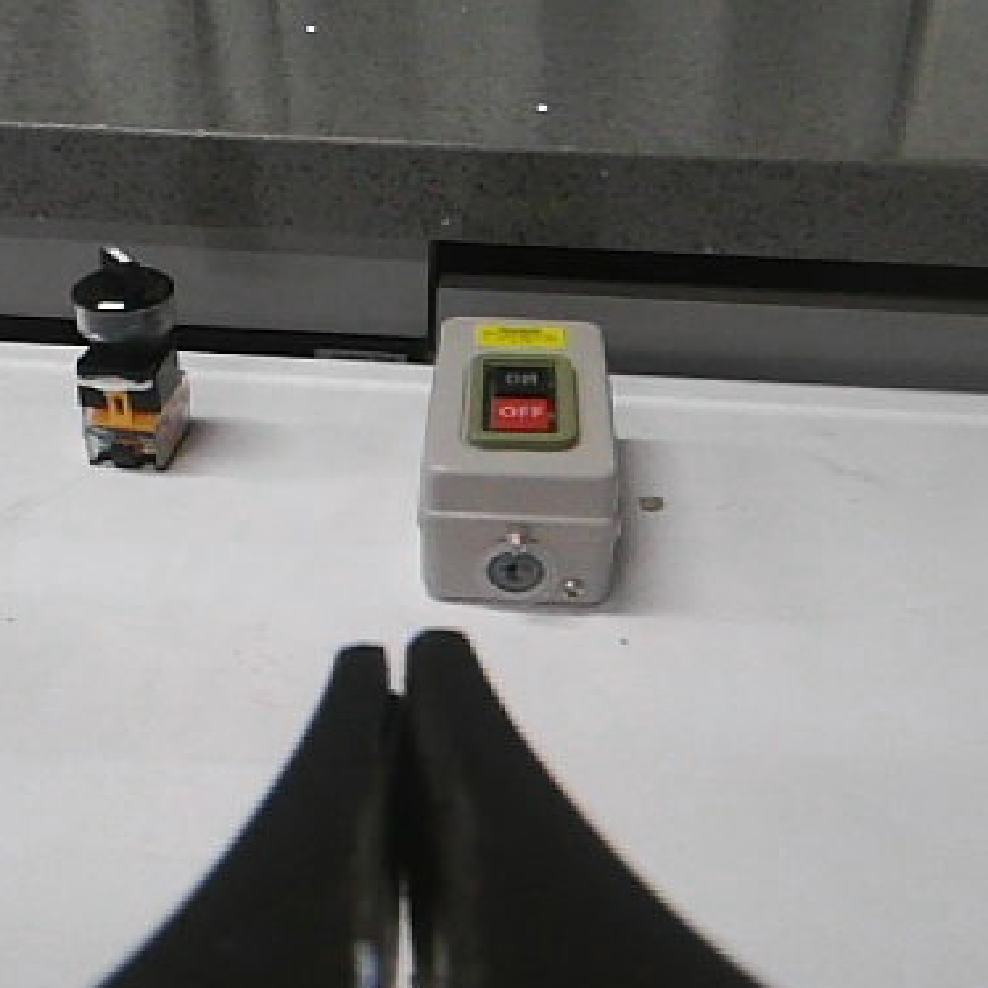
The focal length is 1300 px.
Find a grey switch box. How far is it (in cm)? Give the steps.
Position in the image: (519, 519)
Edges: (423, 460), (616, 460)
Span in the image = 616 - 423 = 193 px
Physical span ~ 5.6 cm
Distance from the camera = focal length * physical span / span in the image = 1300 * 5.6 / 193 = 37.7 cm
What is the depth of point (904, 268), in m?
0.50
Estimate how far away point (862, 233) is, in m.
0.47
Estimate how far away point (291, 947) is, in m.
0.07
